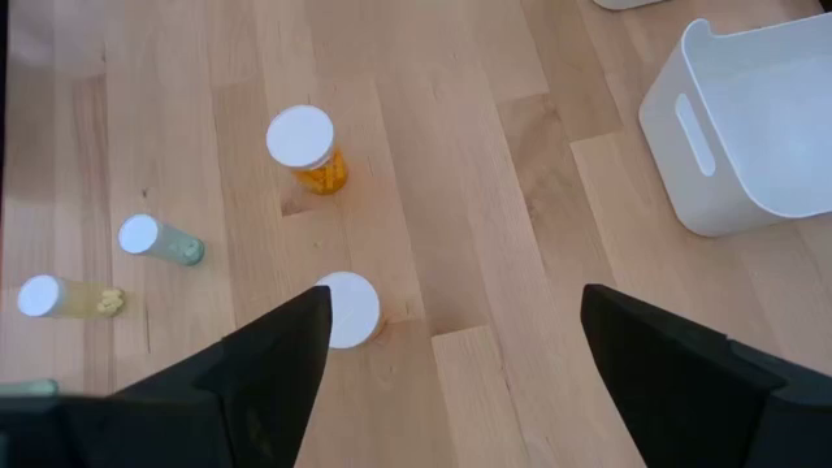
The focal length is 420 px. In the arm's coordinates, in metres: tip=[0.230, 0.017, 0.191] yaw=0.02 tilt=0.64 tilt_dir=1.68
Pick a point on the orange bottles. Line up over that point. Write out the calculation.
Orange bottles: at (302, 141)
Going straight down, the gripper lands at: (452, 338)
Gap right in the picture ~ -0.097 m
Gap up in the picture ~ 0.123 m
Picture right, in the arm's axes = (cos(yaw), sin(yaw)) = (cos(0.02), sin(0.02)) = (1.000, 0.020)
Picture up, in the arm's axes = (-sin(yaw), cos(yaw)) = (-0.020, 1.000)
Move = gap right * picture right + gap up * picture up = -0.097 * (1.000, 0.020) + 0.123 * (-0.020, 1.000) = (-0.099, 0.121) m
Target = tip + move = (0.230, 0.017) + (-0.099, 0.121) = (0.131, 0.138) m
Distance to move = sqrt((-0.099)**2 + 0.121**2) = 0.156 m
Lined up before the move (within 0.02 m)? 0.156 >= 0.02, so no
